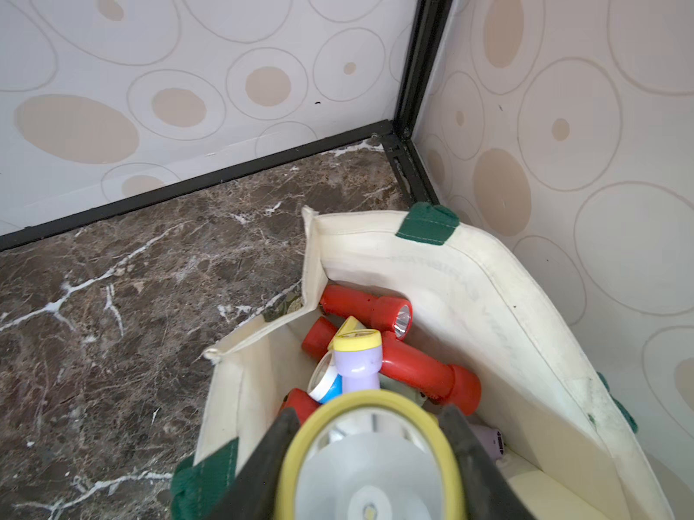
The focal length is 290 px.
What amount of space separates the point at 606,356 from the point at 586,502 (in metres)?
0.126

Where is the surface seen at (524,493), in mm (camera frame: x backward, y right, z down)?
(-254, 163, 199)

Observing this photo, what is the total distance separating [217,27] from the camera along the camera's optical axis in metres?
0.309

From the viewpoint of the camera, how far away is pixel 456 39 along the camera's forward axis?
0.341m

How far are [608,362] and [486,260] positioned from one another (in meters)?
0.202

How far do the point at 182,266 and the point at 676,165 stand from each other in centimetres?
51.4

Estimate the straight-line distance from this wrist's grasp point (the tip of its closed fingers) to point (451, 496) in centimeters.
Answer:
3.3

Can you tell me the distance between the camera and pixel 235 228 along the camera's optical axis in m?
0.439

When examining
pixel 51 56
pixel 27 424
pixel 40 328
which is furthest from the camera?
pixel 40 328

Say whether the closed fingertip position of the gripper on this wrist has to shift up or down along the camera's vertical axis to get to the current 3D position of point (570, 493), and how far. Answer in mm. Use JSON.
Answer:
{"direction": "down", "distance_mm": 134}

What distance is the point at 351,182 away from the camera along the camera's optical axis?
45.8 cm

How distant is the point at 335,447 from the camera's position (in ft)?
0.253

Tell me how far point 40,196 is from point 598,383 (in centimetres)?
64.3

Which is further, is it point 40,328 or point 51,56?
point 40,328

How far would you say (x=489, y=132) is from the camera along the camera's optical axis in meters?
0.335

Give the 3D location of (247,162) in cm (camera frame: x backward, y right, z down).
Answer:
(-48.3, -15.8, -14.7)

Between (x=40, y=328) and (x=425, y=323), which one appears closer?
(x=425, y=323)

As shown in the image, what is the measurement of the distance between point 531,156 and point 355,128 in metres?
0.303

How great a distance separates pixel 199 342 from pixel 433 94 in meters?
0.462

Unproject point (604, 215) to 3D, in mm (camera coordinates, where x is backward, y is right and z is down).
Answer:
(-231, 220, -35)

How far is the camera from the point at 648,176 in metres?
0.191

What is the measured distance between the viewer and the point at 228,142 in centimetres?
45.1

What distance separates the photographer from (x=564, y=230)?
10.79 inches

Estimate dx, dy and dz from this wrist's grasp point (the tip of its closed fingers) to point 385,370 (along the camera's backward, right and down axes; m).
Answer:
(-0.196, 0.032, 0.054)

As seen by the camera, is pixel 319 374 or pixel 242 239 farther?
pixel 242 239

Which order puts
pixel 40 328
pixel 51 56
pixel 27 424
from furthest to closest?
pixel 40 328 > pixel 27 424 > pixel 51 56

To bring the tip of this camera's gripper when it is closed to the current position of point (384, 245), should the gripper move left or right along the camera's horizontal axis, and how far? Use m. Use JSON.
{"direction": "right", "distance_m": 0.026}
